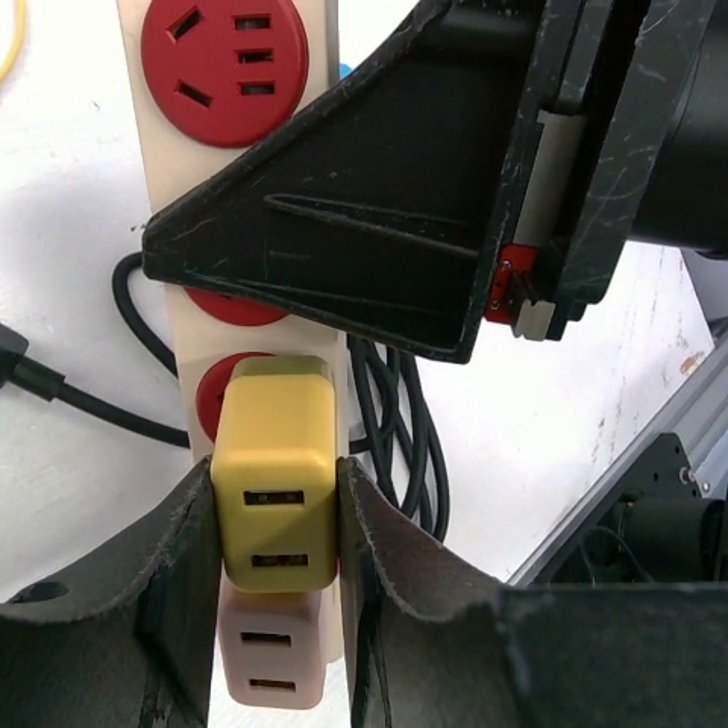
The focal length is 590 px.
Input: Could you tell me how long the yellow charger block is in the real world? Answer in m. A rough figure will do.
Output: 0.06 m
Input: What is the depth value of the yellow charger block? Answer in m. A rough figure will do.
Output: 0.12 m
